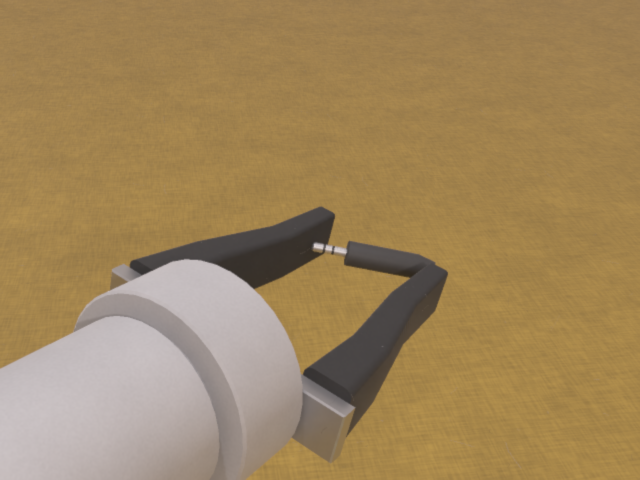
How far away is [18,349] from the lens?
61.4 centimetres

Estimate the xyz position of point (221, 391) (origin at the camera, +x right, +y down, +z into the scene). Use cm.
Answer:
(-2.5, 3.8, 20.5)

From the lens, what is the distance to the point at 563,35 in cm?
156.1

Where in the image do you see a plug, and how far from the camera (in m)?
(377, 258), 0.314 m

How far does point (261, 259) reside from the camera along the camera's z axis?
292mm

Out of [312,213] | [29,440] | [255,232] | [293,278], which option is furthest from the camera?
[293,278]

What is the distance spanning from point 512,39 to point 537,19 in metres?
0.20

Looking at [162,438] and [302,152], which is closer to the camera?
[162,438]

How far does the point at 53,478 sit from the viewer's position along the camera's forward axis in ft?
0.55

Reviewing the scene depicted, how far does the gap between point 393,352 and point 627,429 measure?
1.194ft

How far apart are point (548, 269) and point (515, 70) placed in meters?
0.67

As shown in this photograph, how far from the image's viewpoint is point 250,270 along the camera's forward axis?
0.29m

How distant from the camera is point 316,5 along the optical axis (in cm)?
172.2

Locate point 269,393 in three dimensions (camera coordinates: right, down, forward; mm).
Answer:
(-13, 40, 212)

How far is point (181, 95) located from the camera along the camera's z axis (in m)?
1.16

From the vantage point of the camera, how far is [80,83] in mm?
1194

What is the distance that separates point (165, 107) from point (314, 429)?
3.081 feet

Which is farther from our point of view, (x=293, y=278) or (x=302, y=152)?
(x=302, y=152)
